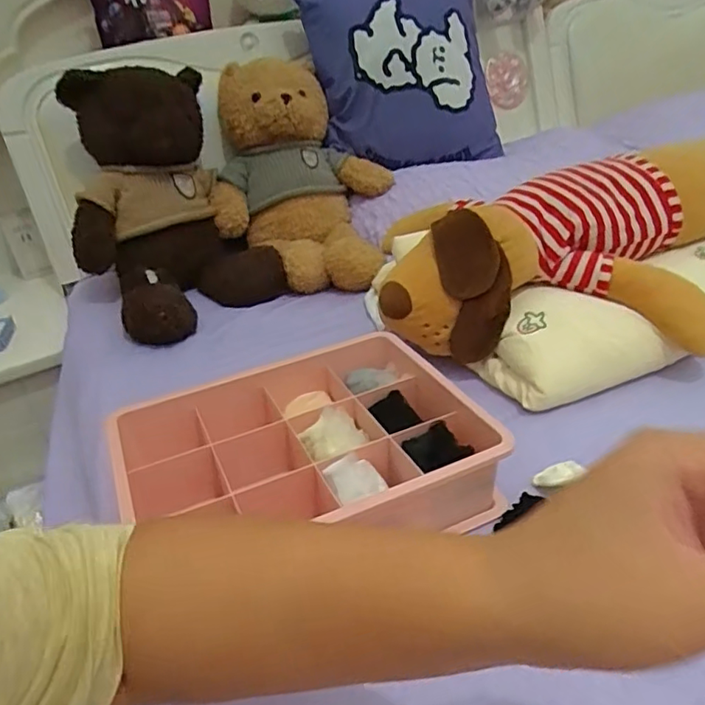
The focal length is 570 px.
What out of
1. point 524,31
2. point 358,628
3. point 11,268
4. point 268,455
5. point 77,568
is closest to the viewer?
point 358,628

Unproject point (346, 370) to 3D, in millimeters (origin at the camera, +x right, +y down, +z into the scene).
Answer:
(-6, 19, 617)

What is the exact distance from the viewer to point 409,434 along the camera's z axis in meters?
0.50

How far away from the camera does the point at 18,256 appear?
1.05 m

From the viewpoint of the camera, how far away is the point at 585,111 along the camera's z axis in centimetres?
145.0

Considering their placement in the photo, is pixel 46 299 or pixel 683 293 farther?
pixel 46 299

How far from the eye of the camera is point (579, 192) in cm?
67.2

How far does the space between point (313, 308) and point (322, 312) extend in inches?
0.73

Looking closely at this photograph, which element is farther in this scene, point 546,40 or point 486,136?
point 546,40

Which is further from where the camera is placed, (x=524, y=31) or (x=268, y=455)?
(x=524, y=31)

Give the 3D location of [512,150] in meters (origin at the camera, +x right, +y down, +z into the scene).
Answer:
(0.315, -0.397, 1.125)

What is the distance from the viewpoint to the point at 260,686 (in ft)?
0.87

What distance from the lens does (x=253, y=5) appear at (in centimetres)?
110.1

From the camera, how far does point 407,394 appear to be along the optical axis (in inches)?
22.05

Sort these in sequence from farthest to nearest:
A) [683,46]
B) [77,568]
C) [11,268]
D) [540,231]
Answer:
[683,46], [11,268], [540,231], [77,568]

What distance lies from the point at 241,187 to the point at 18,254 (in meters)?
0.45

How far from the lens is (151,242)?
837mm

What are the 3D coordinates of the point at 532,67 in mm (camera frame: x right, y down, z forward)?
(415, -656, 1320)

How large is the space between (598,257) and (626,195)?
9.4cm

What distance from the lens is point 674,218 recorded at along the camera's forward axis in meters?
0.68

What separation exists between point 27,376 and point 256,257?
1.260ft

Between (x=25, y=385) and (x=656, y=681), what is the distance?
860 millimetres

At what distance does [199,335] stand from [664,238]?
2.033 feet
